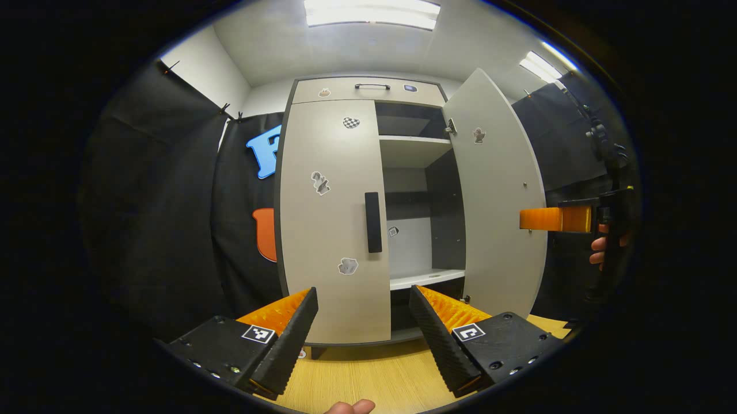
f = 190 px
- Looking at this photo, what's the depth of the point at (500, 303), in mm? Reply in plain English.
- Looking through the camera, the point at (500, 303) is about 291mm away.
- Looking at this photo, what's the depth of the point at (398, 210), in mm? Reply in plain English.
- Looking through the camera, the point at (398, 210) is about 734mm away.
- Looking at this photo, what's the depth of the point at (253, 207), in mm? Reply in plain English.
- Looking through the camera, the point at (253, 207) is about 782mm away.
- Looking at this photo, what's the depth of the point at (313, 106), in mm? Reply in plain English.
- Looking through the camera, the point at (313, 106) is about 426mm away.
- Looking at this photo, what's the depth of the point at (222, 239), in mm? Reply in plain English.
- Looking through the camera, the point at (222, 239) is about 710mm away.
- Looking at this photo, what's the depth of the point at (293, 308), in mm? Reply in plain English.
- Looking through the camera, the point at (293, 308) is about 105mm away.
